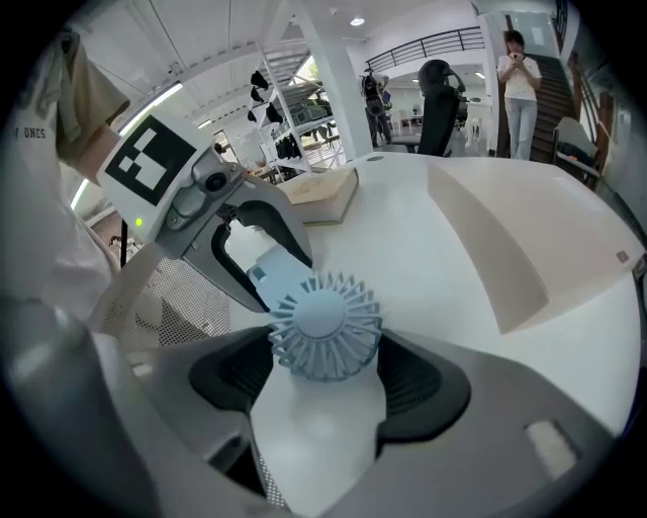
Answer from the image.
Depth estimate for the surface at (x=197, y=191), please.
[1] 64mm
[2] 42mm
[3] 97mm
[3] 97mm
How far does the camera sit from the surface at (x=429, y=310)?
[1] 72mm
[2] 114mm
[3] 179mm
[2] 114mm
Distance of the surface at (x=337, y=349) relative to the surface at (x=429, y=310)?
[1] 27mm
[2] 94mm
[3] 175mm
[4] 50mm
[2] 94mm
what is distance of the surface at (x=294, y=164) to the camera
[1] 3440mm
[2] 861mm
[3] 1721mm
[3] 1721mm
Camera distance of the surface at (x=296, y=330)?
[1] 132mm
[2] 79mm
[2] 79mm
From where this photo was taken, how far away is the surface at (x=337, y=349)?
[1] 143mm
[2] 36mm
[3] 285mm
[4] 71mm
[4] 71mm
Ranking the surface at (x=284, y=172) and the surface at (x=247, y=189) by distance from the camera, which comes out farther?
[1] the surface at (x=247, y=189)
[2] the surface at (x=284, y=172)
[2] the surface at (x=284, y=172)
